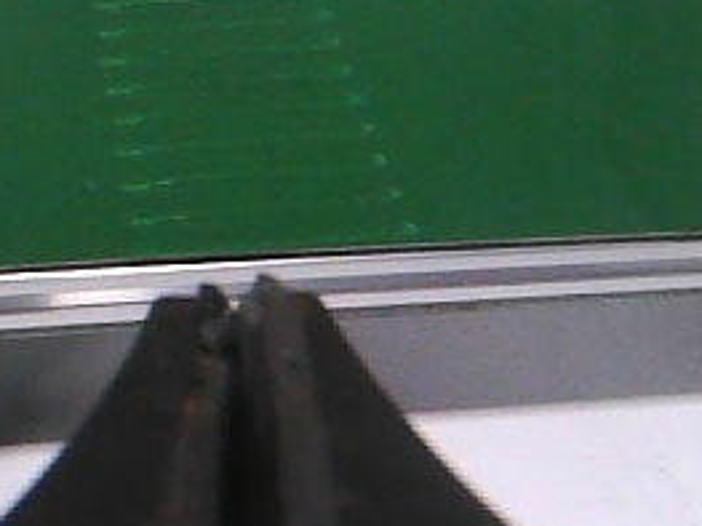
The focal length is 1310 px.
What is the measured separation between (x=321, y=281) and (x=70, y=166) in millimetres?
79

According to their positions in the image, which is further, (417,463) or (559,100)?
(559,100)

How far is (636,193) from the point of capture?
1.311 feet

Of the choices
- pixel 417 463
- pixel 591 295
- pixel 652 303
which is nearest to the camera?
pixel 417 463

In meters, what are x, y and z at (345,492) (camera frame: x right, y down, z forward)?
(0.000, 0.014, 0.083)

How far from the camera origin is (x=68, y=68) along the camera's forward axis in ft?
1.317

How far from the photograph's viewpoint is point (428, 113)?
0.412 m

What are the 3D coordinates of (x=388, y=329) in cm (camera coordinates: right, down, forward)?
(1.2, 2.2, 44.2)

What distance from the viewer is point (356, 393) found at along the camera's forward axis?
98 mm

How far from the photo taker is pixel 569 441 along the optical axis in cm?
42.5

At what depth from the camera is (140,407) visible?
94 millimetres

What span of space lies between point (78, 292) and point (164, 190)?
0.041 metres

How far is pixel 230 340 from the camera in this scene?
4.34 inches

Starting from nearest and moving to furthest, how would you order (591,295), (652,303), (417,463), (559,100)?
(417,463) < (591,295) < (559,100) < (652,303)

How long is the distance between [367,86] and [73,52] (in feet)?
0.311

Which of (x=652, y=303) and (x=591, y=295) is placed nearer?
(x=591, y=295)

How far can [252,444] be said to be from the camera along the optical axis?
0.105 m

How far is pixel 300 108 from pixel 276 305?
29.7 centimetres

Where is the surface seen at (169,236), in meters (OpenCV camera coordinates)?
(-0.050, -0.007, 0.358)

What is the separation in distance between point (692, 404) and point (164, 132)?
192mm

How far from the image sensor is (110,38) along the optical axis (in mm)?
416

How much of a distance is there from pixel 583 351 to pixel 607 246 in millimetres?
74
